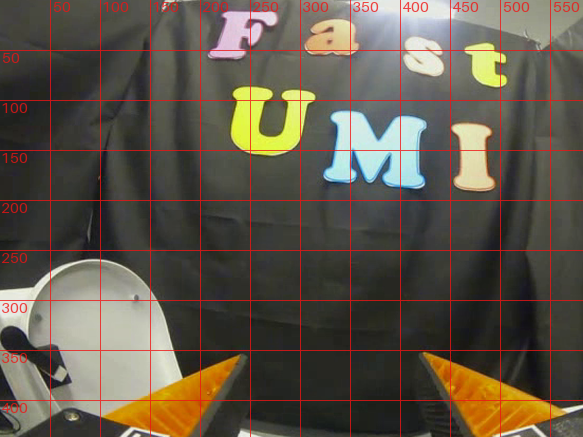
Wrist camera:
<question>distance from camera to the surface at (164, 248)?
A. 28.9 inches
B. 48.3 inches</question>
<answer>B. 48.3 inches</answer>
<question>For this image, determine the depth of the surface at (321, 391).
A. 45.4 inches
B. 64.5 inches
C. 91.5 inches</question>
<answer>A. 45.4 inches</answer>
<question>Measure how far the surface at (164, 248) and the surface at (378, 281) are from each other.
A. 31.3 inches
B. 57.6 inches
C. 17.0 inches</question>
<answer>A. 31.3 inches</answer>
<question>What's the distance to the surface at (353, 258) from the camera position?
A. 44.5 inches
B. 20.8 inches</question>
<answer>A. 44.5 inches</answer>
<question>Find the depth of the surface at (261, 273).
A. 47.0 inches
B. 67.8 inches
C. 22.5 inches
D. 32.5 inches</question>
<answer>A. 47.0 inches</answer>
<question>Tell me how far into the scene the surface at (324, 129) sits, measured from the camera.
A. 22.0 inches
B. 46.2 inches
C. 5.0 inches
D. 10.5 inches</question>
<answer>B. 46.2 inches</answer>
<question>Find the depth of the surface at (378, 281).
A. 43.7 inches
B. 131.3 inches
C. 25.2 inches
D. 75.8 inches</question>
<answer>A. 43.7 inches</answer>
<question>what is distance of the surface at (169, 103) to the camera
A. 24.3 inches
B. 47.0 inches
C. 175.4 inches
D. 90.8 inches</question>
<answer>B. 47.0 inches</answer>
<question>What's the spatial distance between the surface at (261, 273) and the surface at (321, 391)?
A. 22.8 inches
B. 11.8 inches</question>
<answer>A. 22.8 inches</answer>
